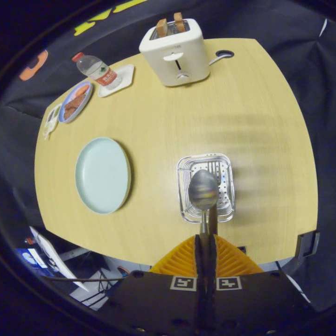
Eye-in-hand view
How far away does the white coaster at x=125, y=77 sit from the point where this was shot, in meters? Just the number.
0.401
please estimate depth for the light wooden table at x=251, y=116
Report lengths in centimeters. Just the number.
27.6
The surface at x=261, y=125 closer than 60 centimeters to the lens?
yep
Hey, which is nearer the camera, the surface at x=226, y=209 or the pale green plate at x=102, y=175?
surface at x=226, y=209
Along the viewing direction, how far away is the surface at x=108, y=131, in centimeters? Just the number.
39.7
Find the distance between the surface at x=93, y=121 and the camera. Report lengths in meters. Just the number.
0.427
